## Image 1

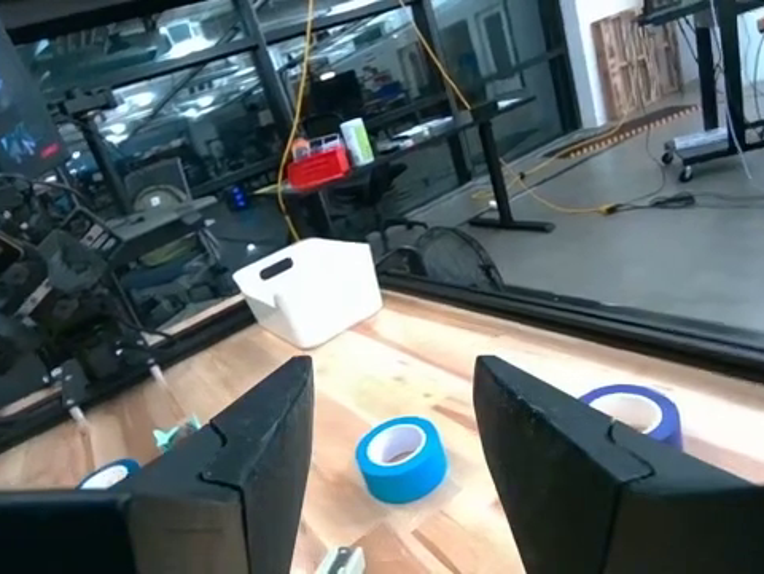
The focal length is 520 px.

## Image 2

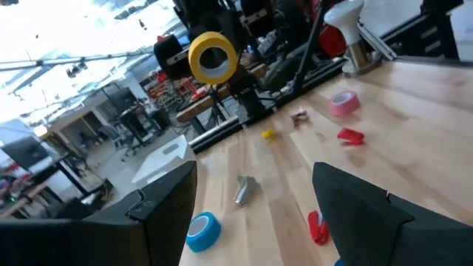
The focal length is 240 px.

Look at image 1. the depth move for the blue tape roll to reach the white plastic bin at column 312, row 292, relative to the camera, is farther
